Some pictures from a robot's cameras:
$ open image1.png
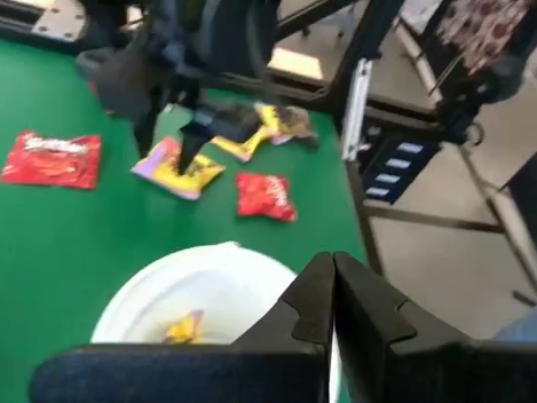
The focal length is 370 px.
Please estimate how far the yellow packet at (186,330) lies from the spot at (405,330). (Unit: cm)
27.2

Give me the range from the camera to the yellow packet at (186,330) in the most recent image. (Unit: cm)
30.3

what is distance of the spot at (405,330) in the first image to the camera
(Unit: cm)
6.0

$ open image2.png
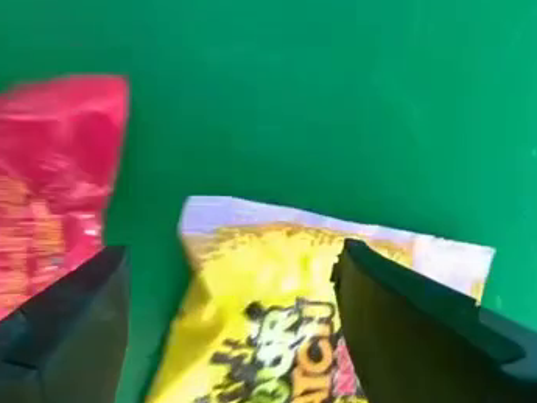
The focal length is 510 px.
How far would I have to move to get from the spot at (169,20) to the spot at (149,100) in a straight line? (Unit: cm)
2.0

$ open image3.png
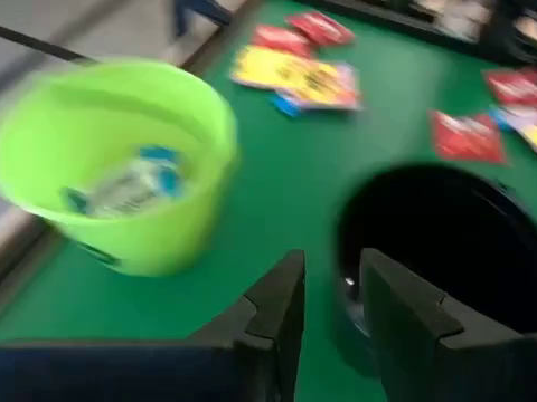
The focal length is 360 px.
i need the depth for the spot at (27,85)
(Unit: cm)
170.9

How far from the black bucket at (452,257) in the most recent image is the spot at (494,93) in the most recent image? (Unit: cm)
32.0

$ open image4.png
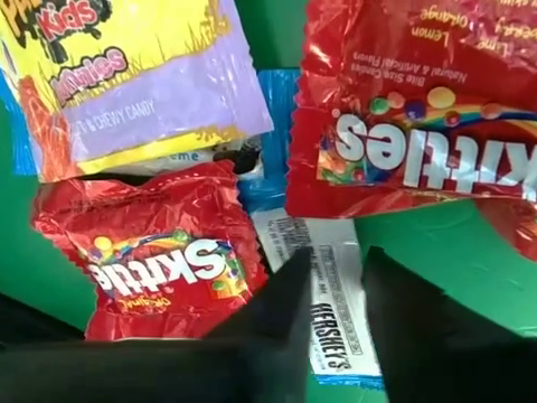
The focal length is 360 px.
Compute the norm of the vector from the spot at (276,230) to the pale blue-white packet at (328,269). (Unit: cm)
2.0

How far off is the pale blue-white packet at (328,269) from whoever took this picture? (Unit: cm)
10.9

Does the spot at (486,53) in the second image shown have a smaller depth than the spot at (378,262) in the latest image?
no

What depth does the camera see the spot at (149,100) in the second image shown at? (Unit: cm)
12.3

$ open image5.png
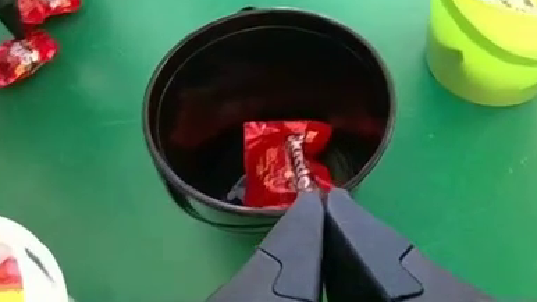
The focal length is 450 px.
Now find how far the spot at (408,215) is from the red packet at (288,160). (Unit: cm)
9.8

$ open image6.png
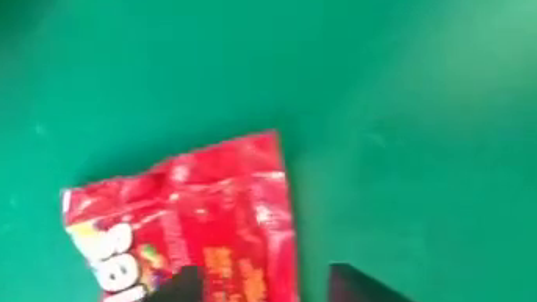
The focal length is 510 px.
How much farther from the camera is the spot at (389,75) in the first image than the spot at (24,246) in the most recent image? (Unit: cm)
249.0

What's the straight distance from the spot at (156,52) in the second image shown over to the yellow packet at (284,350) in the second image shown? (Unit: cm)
8.0

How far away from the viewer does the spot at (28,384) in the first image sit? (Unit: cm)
28.6

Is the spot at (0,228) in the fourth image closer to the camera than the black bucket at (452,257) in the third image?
yes

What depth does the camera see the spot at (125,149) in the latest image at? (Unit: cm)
14.8

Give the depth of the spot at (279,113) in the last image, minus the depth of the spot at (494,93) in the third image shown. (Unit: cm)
-33.2

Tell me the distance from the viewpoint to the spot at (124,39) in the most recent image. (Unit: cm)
14.1

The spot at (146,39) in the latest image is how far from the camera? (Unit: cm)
14.1

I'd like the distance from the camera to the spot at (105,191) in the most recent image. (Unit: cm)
13.9

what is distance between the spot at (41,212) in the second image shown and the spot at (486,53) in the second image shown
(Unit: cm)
11.9

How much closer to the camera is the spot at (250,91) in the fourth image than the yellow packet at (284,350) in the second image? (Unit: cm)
3.8

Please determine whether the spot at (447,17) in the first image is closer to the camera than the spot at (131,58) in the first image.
no

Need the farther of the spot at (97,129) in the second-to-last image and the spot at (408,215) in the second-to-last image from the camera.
spot at (97,129) in the second-to-last image

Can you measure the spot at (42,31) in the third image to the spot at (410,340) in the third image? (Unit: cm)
240.3

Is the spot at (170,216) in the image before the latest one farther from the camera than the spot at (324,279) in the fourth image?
yes

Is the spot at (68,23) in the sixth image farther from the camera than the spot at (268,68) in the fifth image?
no

